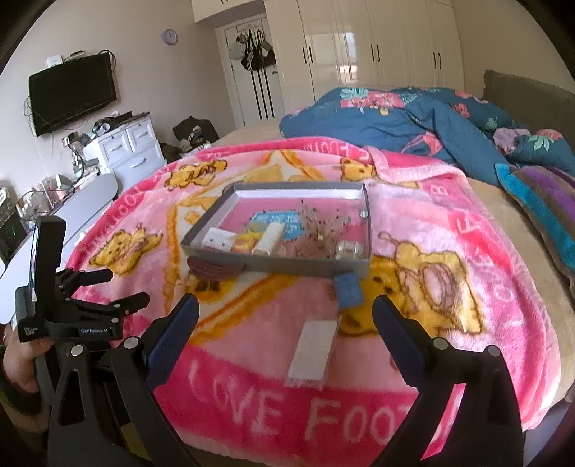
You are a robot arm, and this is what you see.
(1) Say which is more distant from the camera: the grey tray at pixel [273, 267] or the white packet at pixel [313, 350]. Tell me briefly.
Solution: The grey tray is farther.
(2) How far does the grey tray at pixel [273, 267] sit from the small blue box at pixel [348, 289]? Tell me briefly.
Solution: roughly 112 mm
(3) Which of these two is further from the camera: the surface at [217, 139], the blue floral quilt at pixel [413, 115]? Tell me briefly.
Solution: It would be the surface at [217, 139].
